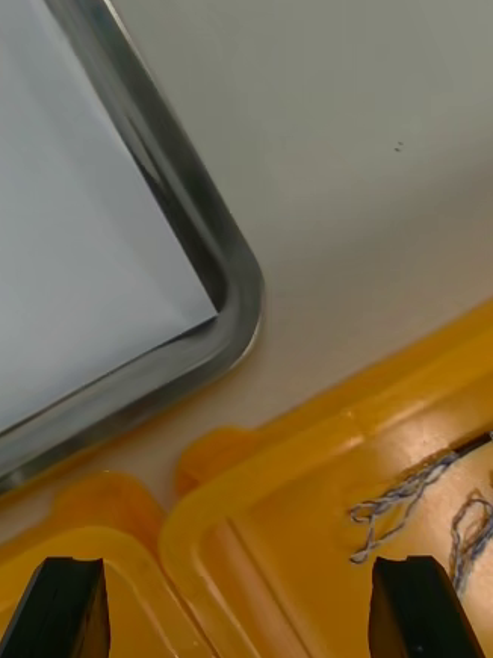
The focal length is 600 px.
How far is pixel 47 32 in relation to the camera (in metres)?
0.25

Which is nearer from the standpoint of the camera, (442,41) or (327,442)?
(327,442)

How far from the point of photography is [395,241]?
0.943 feet

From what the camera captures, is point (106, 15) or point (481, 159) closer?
point (106, 15)

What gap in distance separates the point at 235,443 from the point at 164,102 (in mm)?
159

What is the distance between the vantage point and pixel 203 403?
0.29m

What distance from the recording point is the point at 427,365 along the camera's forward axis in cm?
23.2

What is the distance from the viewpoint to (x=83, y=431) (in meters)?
0.26

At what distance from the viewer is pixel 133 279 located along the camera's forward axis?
0.27 m

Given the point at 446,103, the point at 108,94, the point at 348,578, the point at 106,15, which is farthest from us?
the point at 348,578

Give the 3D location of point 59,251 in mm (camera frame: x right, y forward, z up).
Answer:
(-84, 267, 35)

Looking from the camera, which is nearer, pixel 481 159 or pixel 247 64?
pixel 247 64

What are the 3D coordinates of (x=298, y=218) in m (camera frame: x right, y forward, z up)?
(0.025, 0.280, 0.052)

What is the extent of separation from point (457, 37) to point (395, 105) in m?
0.04

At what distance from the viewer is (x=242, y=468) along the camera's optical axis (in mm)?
232

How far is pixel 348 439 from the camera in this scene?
234 mm

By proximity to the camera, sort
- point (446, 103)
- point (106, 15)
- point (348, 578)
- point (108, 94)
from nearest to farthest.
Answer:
1. point (106, 15)
2. point (108, 94)
3. point (446, 103)
4. point (348, 578)

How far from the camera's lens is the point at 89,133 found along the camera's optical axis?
25.8 cm

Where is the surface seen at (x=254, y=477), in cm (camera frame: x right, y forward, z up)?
(0.3, 23.3, -5.6)

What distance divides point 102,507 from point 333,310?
142 millimetres

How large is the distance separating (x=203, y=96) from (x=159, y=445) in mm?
166

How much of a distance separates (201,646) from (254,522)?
0.238ft

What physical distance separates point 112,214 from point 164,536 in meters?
0.14
